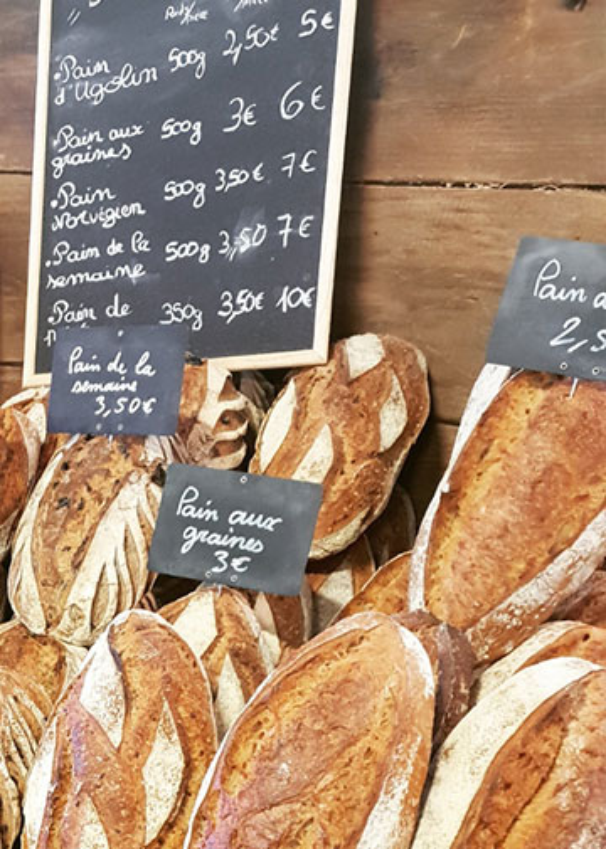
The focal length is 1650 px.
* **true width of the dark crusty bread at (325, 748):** 121 mm
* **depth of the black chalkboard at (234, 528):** 1152 mm
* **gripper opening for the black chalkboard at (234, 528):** 108 mm
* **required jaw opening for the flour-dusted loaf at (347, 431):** 107 mm
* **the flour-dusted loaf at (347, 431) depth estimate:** 1245 mm
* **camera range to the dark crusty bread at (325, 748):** 961 mm
